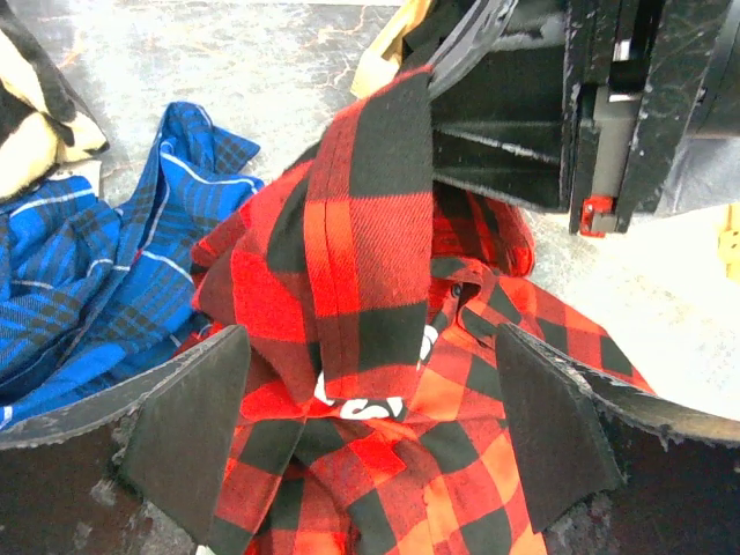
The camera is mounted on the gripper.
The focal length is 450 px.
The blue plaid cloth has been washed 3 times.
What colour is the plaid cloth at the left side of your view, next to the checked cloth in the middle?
Mostly blue
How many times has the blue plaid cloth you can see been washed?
The blue plaid cloth has been washed 3 times.
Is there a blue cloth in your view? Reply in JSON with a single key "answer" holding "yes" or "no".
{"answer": "yes"}
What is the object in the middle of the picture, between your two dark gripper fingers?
It is a red and black checked piece of cloth.
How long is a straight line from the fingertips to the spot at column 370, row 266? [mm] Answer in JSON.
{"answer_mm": 24}
